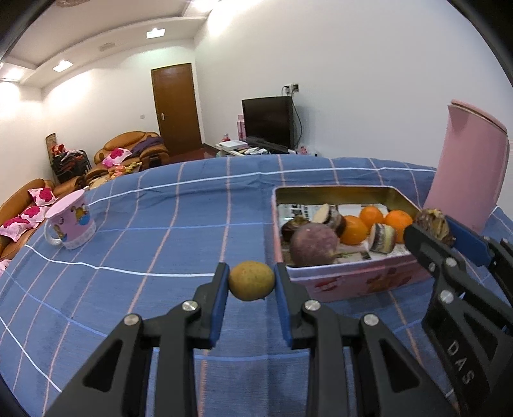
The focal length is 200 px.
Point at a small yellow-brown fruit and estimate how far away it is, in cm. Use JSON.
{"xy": [252, 280], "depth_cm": 10.0}
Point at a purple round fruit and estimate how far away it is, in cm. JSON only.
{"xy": [314, 242], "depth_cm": 16.8}
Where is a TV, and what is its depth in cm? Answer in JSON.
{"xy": [268, 116], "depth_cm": 156.3}
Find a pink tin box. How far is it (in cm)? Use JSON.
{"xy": [351, 278], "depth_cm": 14.0}
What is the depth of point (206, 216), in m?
0.29
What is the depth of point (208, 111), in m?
3.32
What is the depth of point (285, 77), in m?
1.37
